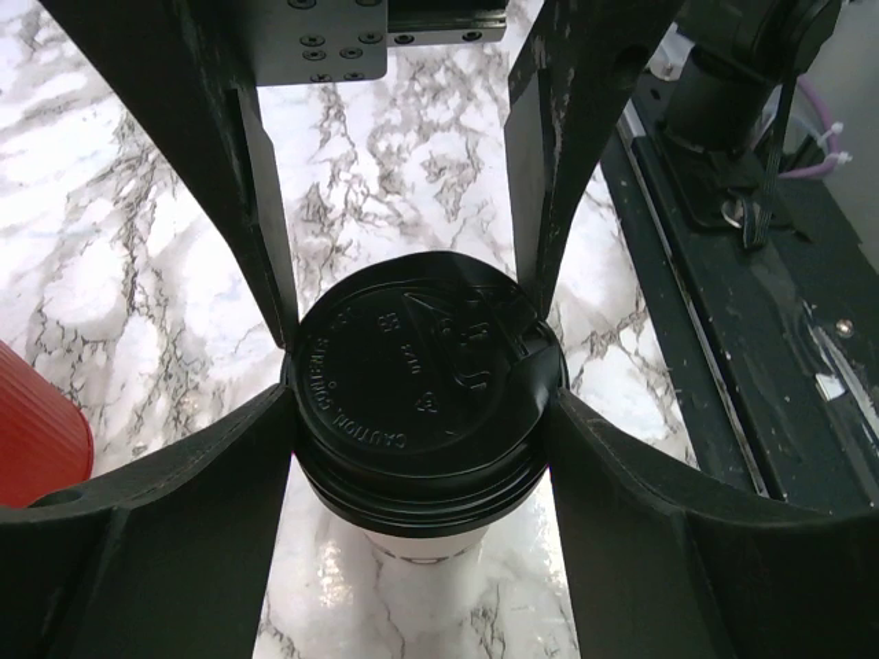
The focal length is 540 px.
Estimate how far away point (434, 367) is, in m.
0.150
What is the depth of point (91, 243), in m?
0.335
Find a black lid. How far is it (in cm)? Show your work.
Location: (426, 374)
Edge pixels: (300, 408), (560, 380)
Size in the image = √((560 − 300)² + (408 − 380)²) = 262 px
Actual size ≈ 7.0 cm
Depth = focal length × actual size / size in the image = 540 × 7.0 / 262 = 14.4 cm
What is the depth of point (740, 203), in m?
0.370
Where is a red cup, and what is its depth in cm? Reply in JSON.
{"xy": [47, 445], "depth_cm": 22.5}
